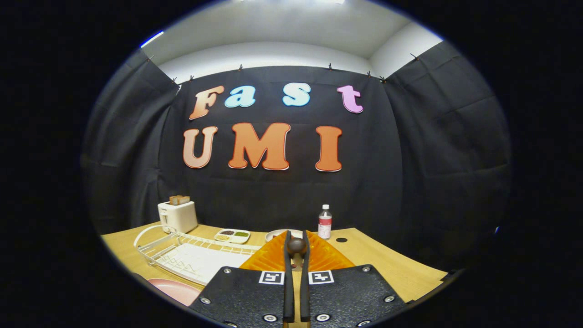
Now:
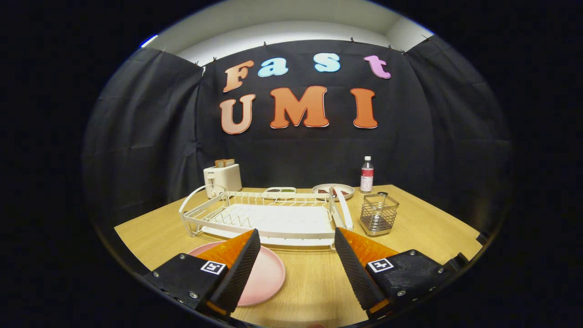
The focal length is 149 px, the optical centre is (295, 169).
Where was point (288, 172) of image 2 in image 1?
[243, 214]
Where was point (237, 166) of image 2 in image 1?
[192, 203]
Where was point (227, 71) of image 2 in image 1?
[197, 95]
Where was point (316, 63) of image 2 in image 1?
[285, 94]
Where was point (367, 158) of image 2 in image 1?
[325, 207]
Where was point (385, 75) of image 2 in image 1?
[356, 109]
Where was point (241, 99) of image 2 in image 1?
[204, 131]
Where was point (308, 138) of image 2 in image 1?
[265, 181]
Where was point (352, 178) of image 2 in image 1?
[310, 224]
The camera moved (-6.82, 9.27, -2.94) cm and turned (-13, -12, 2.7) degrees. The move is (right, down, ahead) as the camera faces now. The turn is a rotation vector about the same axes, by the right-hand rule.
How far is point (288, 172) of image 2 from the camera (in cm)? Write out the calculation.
Same point in image 1: (243, 214)
Lens distortion: too large to triangulate
Depth by eye: about 88.3 cm
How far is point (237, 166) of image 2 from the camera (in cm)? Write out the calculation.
Same point in image 1: (192, 203)
Lens distortion: too large to triangulate
Depth by eye: about 74.0 cm
